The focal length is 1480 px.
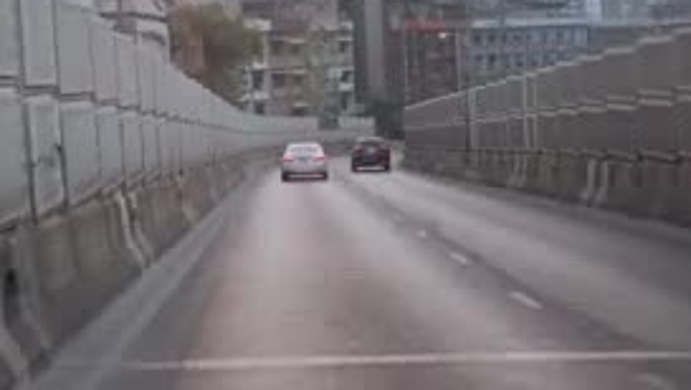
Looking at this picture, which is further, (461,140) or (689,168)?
(461,140)

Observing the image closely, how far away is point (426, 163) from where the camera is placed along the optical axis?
227 ft

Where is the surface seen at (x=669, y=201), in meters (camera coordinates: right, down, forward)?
(5.53, 0.10, 26.06)

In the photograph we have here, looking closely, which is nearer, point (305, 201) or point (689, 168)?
point (689, 168)

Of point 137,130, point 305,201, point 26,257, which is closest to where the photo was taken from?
point 26,257

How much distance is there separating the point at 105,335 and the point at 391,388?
4026mm

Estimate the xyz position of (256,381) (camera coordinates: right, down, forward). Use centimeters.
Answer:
(-63, 132, 1052)

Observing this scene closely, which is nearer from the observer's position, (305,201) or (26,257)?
(26,257)

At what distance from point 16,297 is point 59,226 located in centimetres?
272

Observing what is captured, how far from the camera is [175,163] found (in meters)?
31.7

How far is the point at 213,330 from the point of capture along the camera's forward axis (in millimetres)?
13504

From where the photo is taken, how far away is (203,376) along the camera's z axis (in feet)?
35.6

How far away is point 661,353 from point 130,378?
4.00m

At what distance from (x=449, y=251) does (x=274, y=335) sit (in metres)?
8.70

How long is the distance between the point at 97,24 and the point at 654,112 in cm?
1268

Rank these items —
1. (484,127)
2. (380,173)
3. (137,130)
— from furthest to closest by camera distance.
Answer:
(380,173), (484,127), (137,130)

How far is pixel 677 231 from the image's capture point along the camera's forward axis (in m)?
24.5

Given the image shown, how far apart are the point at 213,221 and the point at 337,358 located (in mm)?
20605

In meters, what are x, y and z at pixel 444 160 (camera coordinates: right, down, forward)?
(4.14, -1.45, 63.31)

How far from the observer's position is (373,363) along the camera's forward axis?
441 inches

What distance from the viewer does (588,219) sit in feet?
96.0

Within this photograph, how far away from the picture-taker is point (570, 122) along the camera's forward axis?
122ft

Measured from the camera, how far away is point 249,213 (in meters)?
34.5
